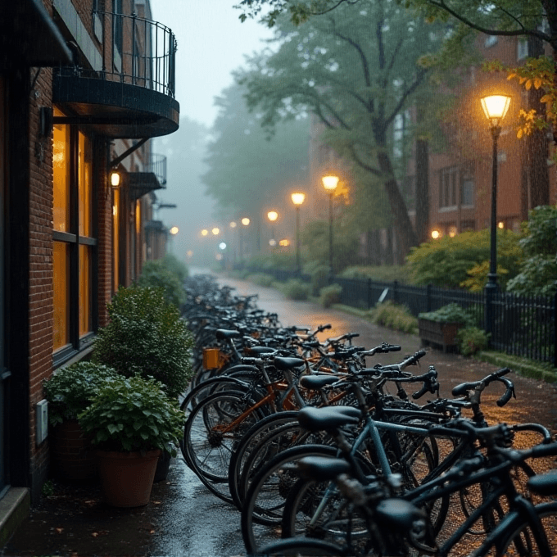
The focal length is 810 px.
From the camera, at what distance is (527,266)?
14.8 m

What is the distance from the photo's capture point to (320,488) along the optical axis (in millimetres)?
4410

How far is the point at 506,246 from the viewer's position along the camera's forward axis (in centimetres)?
1928

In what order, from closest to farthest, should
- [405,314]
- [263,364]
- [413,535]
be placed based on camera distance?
[413,535] → [263,364] → [405,314]

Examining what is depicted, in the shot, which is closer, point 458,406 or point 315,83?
point 458,406

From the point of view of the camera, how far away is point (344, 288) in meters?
30.3

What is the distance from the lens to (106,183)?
11406 mm

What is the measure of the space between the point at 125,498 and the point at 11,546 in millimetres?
1023

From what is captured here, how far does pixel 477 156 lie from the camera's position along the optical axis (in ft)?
93.6

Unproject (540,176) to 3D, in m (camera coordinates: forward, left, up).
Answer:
(24.69, -7.97, 3.11)

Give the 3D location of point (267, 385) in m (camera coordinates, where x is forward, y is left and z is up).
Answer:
(6.36, 0.09, -0.84)

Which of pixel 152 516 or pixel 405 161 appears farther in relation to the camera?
pixel 405 161

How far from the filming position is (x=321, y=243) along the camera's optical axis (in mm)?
36250

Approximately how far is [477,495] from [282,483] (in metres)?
1.71

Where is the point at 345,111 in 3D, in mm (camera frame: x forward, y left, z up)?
(34094, -2809, 7013)

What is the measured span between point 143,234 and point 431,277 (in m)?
9.63

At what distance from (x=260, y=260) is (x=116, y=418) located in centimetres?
5410

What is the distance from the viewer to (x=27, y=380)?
19.6 feet

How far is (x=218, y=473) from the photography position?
680cm

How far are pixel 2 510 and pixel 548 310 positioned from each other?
401 inches

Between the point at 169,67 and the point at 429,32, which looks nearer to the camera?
the point at 169,67

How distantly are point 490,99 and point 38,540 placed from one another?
11475 millimetres

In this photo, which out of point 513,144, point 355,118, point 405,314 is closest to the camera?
point 405,314
